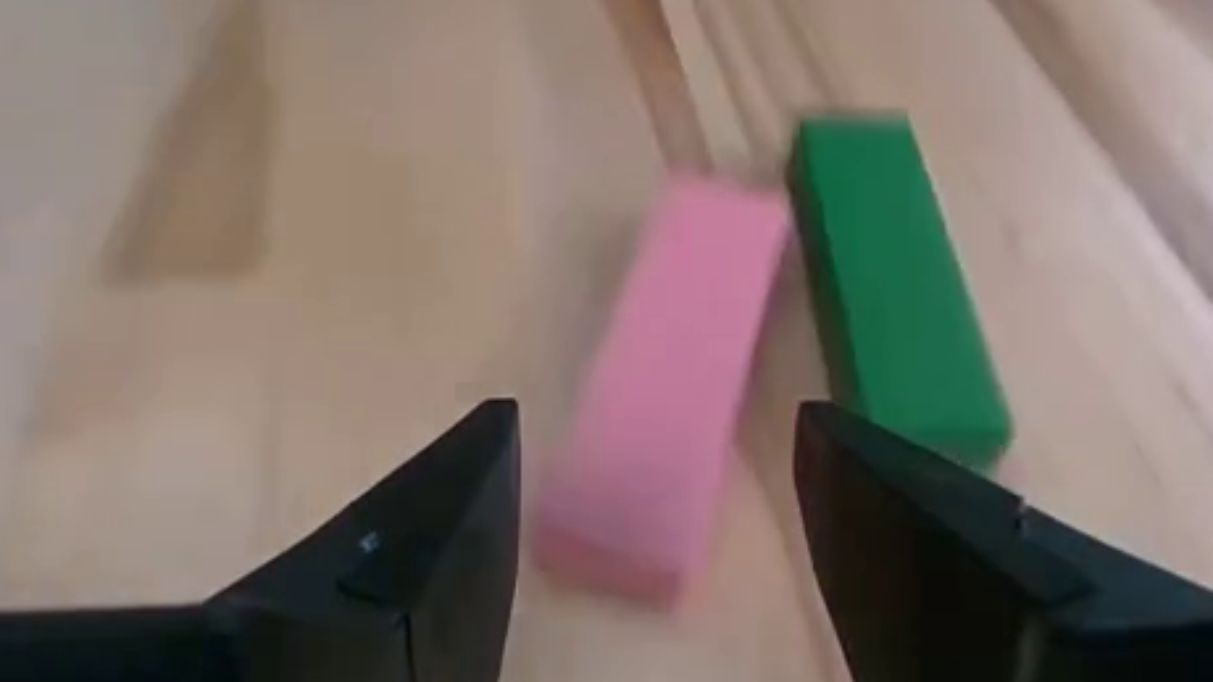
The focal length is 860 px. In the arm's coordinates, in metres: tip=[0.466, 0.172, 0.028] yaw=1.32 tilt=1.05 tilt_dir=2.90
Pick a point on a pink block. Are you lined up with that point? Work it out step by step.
Pink block: at (664, 383)
Where the gripper would land if lowered straight down: (674, 502)
Offset right in the image ~ -0.001 m
Offset up in the image ~ 0.019 m
Image right, in the arm's axes = (cos(yaw), sin(yaw)) = (cos(1.32), sin(1.32)) = (0.248, 0.969)
Image up, in the arm's axes = (-sin(yaw), cos(yaw)) = (-0.969, 0.248)
Move = offset right * image right + offset up * image up = -0.001 * (0.248, 0.969) + 0.019 * (-0.969, 0.248) = (-0.019, 0.004) m
New position = tip + move = (0.466, 0.172) + (-0.019, 0.004) = (0.447, 0.176) m
Distance to move = sqrt((-0.019)**2 + 0.004**2) = 0.019 m
Lined up (within 0.02 m)? 0.019 < 0.02, so yes
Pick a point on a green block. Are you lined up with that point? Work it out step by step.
Green block: at (893, 280)
Where the gripper would land if lowered straight down: (674, 502)
Offset right in the image ~ 0.041 m
Offset up in the image ~ 0.042 m
Image right, in the arm's axes = (cos(yaw), sin(yaw)) = (cos(1.32), sin(1.32)) = (0.248, 0.969)
Image up, in the arm's axes = (-sin(yaw), cos(yaw)) = (-0.969, 0.248)
Move = offset right * image right + offset up * image up = 0.041 * (0.248, 0.969) + 0.042 * (-0.969, 0.248) = (-0.031, 0.050) m
New position = tip + move = (0.466, 0.172) + (-0.031, 0.050) = (0.435, 0.222) m
Distance to move = sqrt((-0.031)**2 + 0.050**2) = 0.059 m
Lined up (within 0.02 m)? 0.059 >= 0.02, so no
